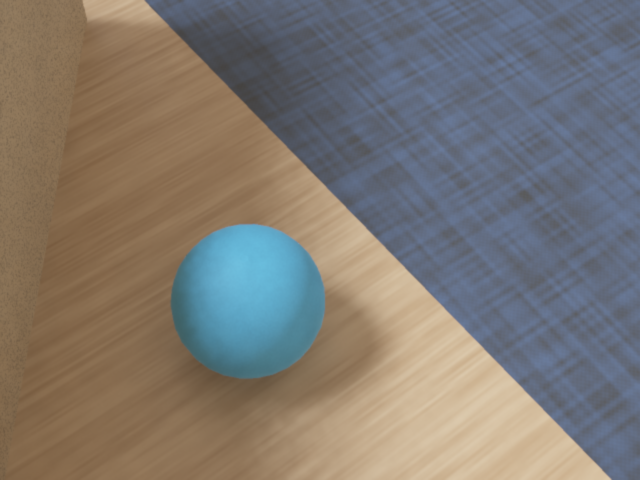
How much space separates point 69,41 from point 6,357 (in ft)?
0.54

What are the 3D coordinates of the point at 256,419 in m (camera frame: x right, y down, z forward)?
(-0.024, 0.067, 0.353)

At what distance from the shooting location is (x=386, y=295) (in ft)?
1.26

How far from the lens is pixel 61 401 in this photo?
0.36 m

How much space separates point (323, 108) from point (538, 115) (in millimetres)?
101

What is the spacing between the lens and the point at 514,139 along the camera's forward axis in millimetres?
434

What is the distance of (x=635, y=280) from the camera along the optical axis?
1.282ft

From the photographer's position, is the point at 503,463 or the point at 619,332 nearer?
the point at 503,463

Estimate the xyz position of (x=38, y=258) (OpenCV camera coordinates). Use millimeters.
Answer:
(-114, 8, 384)

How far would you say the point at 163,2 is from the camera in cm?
48.3

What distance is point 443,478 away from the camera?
34.1cm

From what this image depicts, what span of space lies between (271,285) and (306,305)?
0.052 feet

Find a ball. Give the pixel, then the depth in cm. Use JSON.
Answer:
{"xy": [247, 301], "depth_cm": 32.1}

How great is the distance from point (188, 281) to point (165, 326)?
5.1 centimetres

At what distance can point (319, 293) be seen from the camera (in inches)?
13.33

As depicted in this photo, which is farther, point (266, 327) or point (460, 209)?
point (460, 209)

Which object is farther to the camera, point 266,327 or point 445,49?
point 445,49

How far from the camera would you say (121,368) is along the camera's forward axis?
14.33 inches
